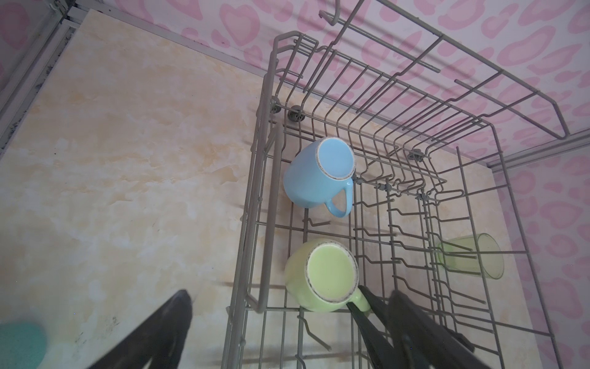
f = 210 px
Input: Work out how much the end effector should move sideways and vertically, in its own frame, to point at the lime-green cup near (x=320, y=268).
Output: 37 mm to the right, then 82 mm down
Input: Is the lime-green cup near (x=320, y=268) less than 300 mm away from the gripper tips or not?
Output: Yes
